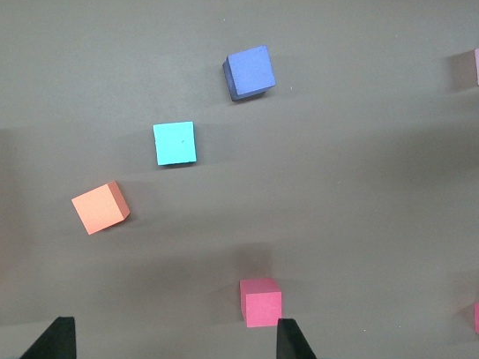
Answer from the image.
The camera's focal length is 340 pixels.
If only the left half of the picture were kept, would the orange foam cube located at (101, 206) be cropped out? No.
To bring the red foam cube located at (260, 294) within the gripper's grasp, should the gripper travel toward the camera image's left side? No.
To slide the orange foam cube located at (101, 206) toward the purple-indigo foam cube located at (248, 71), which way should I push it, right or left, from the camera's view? Right.
